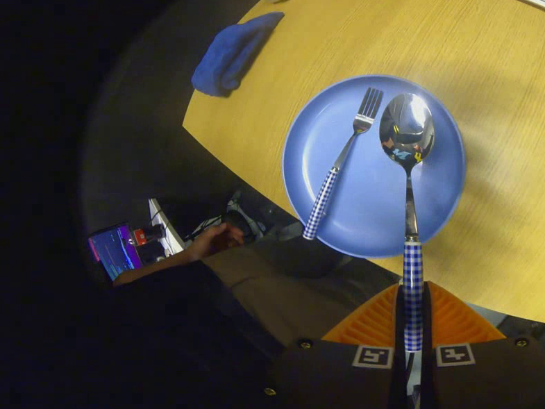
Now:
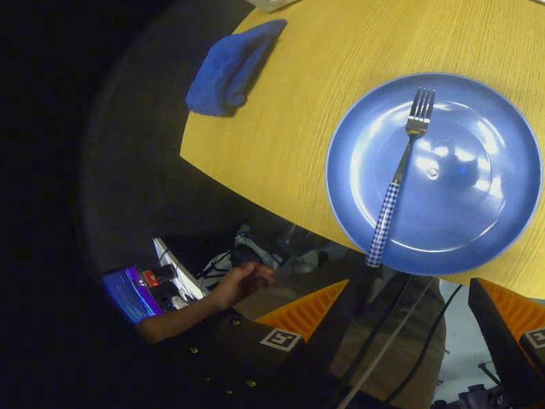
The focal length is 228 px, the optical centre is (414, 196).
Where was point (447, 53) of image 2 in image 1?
[408, 53]
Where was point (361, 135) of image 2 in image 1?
[316, 125]
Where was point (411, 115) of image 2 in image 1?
[359, 113]
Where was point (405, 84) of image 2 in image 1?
[358, 83]
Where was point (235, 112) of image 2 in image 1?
[230, 94]
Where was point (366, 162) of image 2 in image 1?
[318, 149]
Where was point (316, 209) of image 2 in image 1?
[279, 185]
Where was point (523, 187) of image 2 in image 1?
[448, 189]
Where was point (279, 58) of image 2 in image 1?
[271, 48]
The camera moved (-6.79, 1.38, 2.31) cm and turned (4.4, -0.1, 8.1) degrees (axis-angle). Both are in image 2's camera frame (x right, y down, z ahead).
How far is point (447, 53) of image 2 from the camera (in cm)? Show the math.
Same point in image 1: (408, 53)
Lens distortion: too large to triangulate
Depth ~ 20.1 cm
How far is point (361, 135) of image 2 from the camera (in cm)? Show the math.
Same point in image 1: (316, 125)
Lens distortion: too large to triangulate
Depth ~ 21.2 cm
